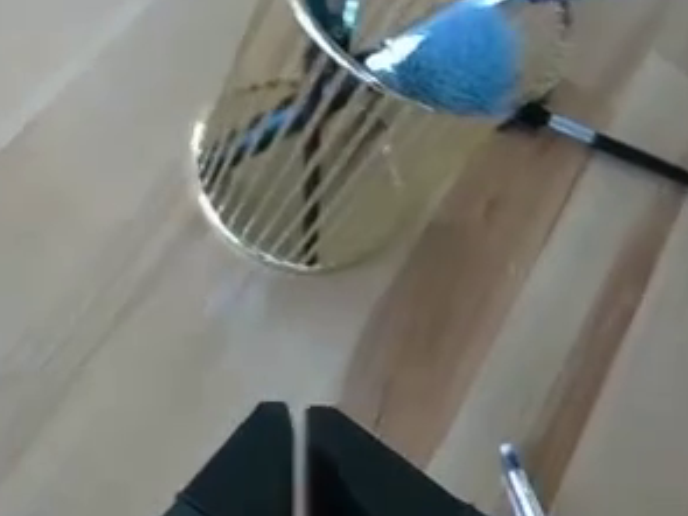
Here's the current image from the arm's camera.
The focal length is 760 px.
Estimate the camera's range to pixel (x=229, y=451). approx. 3.3 in
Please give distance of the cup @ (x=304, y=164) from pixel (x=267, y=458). approx. 6.2 in
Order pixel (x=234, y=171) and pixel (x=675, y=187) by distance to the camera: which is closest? pixel (x=234, y=171)
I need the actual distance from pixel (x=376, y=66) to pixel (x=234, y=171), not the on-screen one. approx. 3.6 in
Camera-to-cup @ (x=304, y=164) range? approx. 9.1 in
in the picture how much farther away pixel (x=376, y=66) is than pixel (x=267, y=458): approx. 3.3 in
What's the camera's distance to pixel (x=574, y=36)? approx. 14.2 in
